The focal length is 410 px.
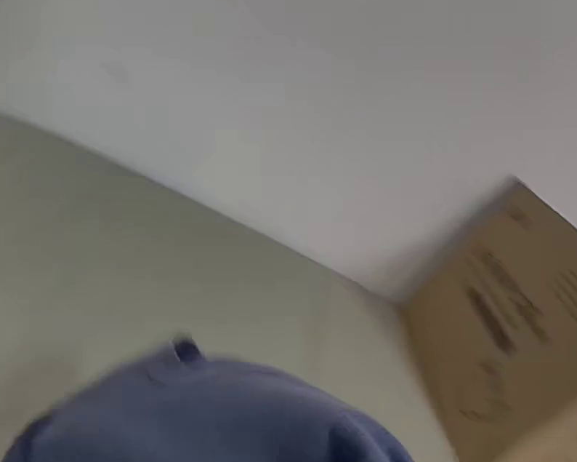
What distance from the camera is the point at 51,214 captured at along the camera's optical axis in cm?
62.8

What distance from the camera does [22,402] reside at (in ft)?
1.151

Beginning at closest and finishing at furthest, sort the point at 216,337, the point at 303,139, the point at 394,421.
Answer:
the point at 216,337 → the point at 394,421 → the point at 303,139

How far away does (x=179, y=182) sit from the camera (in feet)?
3.051

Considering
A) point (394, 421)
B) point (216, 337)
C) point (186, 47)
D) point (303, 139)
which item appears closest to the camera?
point (216, 337)

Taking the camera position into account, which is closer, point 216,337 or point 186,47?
point 216,337

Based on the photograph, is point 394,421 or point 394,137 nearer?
point 394,421

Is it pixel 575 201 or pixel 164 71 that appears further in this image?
pixel 575 201

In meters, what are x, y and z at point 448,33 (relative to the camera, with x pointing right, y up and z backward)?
(0.310, 0.448, -0.812)

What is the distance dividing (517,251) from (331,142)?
48.3cm

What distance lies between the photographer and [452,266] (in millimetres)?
1010

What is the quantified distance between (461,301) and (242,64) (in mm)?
721

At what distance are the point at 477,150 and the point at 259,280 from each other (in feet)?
1.971

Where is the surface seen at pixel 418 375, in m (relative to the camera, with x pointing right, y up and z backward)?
(0.296, -0.327, -0.873)

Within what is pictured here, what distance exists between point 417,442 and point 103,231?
2.179 ft

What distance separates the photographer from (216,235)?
878mm

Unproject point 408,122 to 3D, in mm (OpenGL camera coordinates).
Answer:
(256, 255, -909)

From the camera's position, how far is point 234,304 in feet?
2.310

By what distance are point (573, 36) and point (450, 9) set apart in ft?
1.054

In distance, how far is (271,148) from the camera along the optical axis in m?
0.917

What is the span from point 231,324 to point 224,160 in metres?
0.408

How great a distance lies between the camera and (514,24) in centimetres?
79.4

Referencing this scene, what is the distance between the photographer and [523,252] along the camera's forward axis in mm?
828
